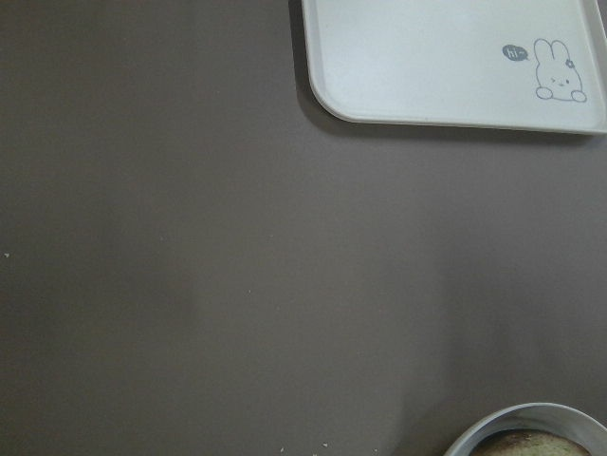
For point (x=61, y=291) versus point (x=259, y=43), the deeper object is point (x=259, y=43).
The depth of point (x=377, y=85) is 350 millimetres.
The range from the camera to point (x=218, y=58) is 317 millimetres.
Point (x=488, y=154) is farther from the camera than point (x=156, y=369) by 108 millimetres.
